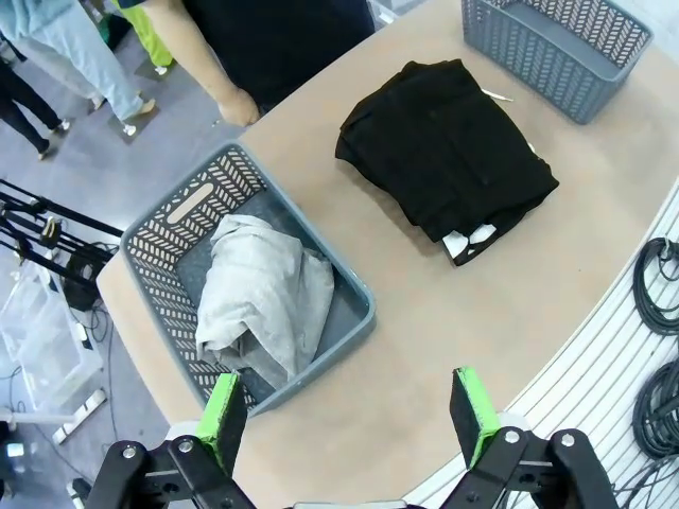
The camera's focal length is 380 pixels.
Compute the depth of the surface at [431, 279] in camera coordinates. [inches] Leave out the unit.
19.8
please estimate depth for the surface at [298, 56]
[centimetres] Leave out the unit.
70.8
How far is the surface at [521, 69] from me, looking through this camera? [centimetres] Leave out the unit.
54.2
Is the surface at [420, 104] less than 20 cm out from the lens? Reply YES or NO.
NO.
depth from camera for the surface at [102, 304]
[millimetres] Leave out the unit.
1653
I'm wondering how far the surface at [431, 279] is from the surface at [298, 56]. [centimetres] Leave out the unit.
52.5
